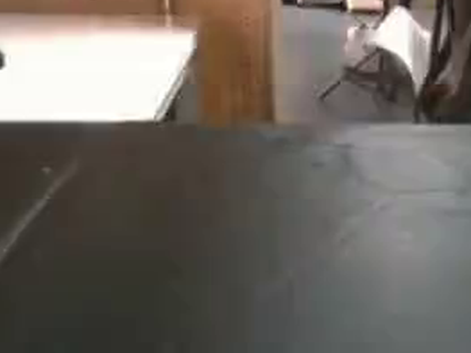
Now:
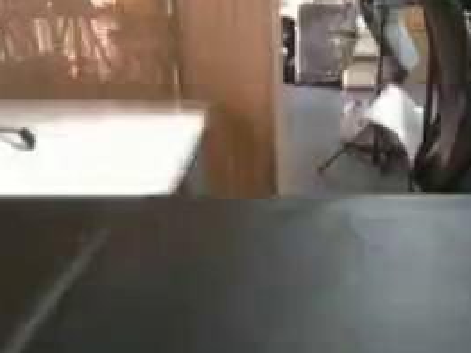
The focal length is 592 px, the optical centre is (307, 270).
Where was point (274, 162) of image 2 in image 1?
[271, 87]
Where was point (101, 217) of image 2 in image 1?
[71, 147]
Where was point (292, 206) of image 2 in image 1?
[289, 136]
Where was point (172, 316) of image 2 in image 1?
[145, 265]
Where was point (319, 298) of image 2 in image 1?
[316, 246]
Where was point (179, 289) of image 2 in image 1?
[155, 233]
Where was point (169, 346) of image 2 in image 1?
[139, 303]
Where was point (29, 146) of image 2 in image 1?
out of view
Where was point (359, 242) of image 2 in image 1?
[362, 180]
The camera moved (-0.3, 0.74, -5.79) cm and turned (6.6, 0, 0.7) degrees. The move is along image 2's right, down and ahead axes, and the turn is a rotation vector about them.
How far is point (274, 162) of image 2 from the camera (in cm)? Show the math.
Same point in image 1: (271, 87)
Lens distortion: small
Without the rotation = (271, 87) rotated by (-6.6, 0, -0.7) degrees = (270, 160)
Shift in x = 270 - 274 = -4 px, too small to triangulate
Depth by eye ≈ 109.2 cm
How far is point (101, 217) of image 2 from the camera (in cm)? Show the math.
Same point in image 1: (71, 147)
Lens distortion: small
Without the rotation = (71, 147) rotated by (-6.6, 0, -0.7) degrees = (74, 220)
Shift in x = 74 - 101 = -27 px
Pixels from centre = 74 - 307 = -233 px
Depth = (focal length × move right - pixels from centre × move ahead) / shift = (592 × (-0.3) - (-233) × (-5.79)) / (-27) = (-177.6 - 1349.07) / (-27) = -1526.67 / (-27) = 56.5 cm
